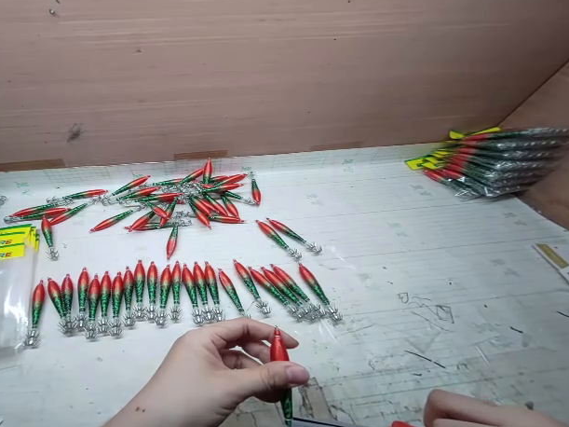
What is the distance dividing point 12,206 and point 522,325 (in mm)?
771

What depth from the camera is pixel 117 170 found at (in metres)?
0.463

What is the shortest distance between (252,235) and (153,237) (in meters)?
0.153

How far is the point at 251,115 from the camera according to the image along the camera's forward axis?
1.479ft

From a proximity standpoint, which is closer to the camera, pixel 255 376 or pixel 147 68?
pixel 255 376

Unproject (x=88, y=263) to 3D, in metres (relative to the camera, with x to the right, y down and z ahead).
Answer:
(-0.276, 0.094, 0.358)

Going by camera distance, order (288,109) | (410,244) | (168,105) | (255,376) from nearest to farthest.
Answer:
(255,376), (168,105), (288,109), (410,244)

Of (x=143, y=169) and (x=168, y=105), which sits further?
(x=143, y=169)

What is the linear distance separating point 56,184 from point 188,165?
24.1 cm

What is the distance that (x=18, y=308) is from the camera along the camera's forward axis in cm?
28.3

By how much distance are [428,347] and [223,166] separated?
44.3 centimetres

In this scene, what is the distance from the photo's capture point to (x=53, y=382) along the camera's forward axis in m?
0.252

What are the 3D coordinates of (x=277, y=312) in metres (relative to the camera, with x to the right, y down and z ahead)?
(-0.010, 0.161, 0.365)

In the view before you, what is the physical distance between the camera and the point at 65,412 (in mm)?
239

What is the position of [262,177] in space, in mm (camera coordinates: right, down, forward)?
(-45, -88, 555)

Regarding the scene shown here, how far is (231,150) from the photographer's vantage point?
500 millimetres

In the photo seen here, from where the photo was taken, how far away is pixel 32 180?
41.9 centimetres

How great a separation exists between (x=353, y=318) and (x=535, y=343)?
20.7 centimetres

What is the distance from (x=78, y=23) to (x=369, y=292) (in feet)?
1.751

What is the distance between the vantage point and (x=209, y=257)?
407 millimetres

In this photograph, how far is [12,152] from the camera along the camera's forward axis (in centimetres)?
36.0

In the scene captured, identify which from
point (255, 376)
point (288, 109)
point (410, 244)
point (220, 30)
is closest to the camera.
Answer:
point (255, 376)
